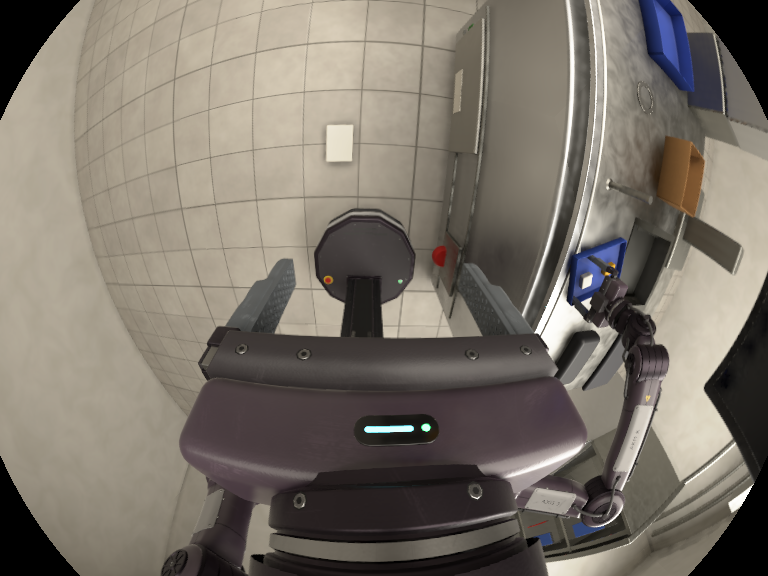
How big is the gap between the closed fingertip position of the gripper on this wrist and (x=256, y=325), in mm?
86

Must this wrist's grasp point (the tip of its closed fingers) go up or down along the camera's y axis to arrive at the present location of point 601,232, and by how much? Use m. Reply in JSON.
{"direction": "up", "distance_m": 0.125}

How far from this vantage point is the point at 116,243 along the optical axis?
1271 millimetres

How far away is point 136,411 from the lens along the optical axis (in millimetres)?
1674

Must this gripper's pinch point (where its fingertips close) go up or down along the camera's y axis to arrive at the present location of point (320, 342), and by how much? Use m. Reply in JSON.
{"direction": "down", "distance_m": 0.026}

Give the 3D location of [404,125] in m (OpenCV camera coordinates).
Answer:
(0.106, -0.844, 1.121)

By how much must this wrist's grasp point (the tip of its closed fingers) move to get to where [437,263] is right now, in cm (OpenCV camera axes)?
(27.1, -11.3, 107.4)

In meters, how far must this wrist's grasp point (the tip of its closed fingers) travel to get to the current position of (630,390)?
0.48

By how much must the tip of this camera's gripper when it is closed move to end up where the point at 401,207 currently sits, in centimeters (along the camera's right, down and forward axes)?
(10.1, -44.1, 119.8)

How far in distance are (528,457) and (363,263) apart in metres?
1.22

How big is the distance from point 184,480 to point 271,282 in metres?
4.51

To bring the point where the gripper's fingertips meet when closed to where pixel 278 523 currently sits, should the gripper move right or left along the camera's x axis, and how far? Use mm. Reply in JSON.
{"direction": "left", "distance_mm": 17}

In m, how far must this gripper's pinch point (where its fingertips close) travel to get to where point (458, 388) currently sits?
0.11

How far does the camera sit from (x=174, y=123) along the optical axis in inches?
36.88

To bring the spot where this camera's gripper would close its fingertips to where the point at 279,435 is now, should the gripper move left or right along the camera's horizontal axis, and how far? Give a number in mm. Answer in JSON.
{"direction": "left", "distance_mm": 20}

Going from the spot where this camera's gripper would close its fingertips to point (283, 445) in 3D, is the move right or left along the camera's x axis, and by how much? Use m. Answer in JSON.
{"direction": "left", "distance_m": 0.018}

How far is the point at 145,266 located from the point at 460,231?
233.7 cm

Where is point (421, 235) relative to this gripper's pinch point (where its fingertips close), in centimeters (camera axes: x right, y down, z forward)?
(22.4, -30.0, 129.1)

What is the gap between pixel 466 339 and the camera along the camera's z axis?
79mm

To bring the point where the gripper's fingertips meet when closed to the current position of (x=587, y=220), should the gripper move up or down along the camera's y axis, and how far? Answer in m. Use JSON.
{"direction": "up", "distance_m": 0.143}
